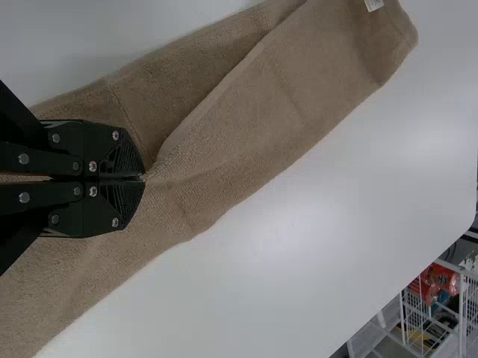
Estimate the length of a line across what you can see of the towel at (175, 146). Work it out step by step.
Actual size ≈ 18.1 cm
Edges: (120, 70), (223, 212)
Size in the image = √((223 − 120)² + (212 − 70)²) = 175 px
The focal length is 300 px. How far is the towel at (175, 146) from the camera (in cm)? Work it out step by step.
Depth = focal length × actual size ÷ size in the image = 300 × 18.1 ÷ 175 = 31.0 cm
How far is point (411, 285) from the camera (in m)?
1.431
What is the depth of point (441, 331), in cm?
182.4
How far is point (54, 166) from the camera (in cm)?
13.2
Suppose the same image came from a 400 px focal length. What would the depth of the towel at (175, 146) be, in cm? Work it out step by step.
Depth = focal length × actual size ÷ size in the image = 400 × 18.1 ÷ 175 = 41.4 cm
